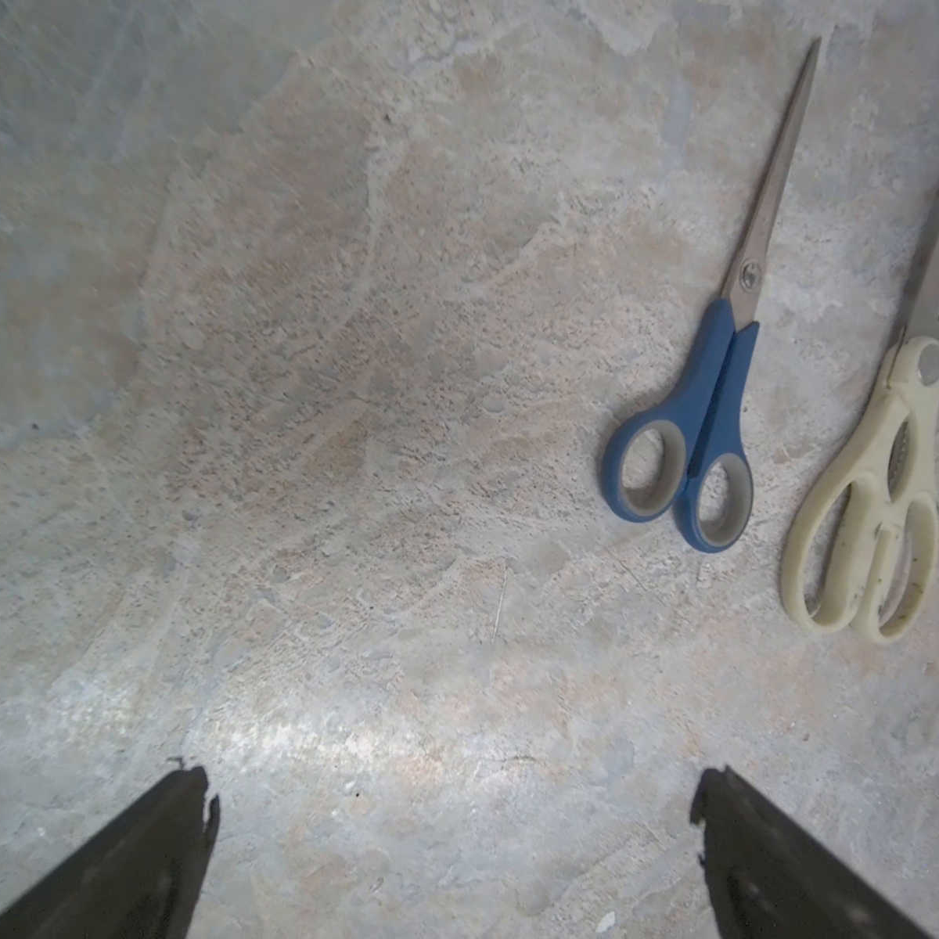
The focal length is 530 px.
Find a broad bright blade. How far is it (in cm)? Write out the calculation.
Position in the image: (750, 265)
Opposite edges: (734, 318), (808, 51)
Size in the image = sqrt((808 - 734)^2 + (318 - 51)^2) = 277 px
Physical size ≈ 9.4 cm
Distance from the camera = focal length * physical size / size in the image = 530 * 9.4 / 277 = 18.0 cm
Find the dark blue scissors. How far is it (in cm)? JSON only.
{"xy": [692, 422], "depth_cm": 17.8}
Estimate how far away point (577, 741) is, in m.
0.189
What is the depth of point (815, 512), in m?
0.207
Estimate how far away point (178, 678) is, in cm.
14.0
